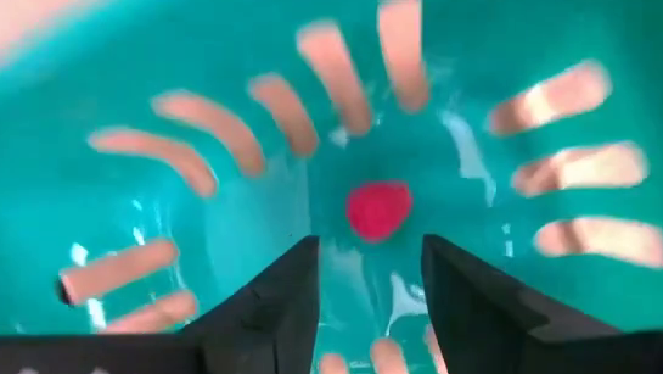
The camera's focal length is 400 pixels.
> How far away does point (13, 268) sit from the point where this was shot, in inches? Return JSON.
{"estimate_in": 5.3}
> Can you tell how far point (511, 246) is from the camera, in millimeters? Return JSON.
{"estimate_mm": 172}
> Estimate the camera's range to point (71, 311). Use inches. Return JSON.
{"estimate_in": 6.1}
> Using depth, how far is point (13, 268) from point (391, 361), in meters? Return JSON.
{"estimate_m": 0.152}
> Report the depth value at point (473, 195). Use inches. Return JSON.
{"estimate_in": 6.9}
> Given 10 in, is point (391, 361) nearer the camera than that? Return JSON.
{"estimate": true}
